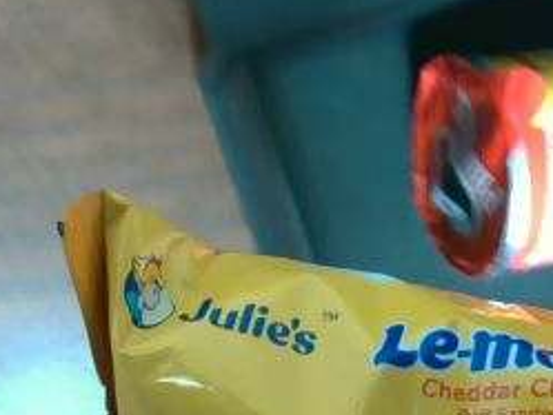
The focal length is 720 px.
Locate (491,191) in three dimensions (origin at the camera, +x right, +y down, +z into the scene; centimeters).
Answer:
(5.8, -0.4, 19.1)

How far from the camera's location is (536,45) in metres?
0.25

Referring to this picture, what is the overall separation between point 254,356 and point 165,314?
1.1cm

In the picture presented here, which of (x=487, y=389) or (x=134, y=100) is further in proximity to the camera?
(x=134, y=100)

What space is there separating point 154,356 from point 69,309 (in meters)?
0.17

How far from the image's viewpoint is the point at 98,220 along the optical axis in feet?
0.29

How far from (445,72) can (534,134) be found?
3.8 centimetres

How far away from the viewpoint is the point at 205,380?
2.98 inches

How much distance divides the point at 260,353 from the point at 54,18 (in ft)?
0.59

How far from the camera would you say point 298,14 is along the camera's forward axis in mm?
162

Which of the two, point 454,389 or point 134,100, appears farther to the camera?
point 134,100

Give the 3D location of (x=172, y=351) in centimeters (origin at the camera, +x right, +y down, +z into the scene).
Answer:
(-1.1, 1.5, 7.8)

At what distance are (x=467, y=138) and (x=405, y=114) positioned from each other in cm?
4.9

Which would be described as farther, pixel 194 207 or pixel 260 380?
pixel 194 207

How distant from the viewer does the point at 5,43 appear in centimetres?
22.5

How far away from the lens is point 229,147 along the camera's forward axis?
239 mm

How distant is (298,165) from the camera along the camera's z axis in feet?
0.80

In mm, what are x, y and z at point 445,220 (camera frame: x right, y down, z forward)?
(53, 4, 224)

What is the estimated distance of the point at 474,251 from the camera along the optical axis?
0.21m

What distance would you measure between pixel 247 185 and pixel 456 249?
0.07m

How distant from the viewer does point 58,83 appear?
0.751ft
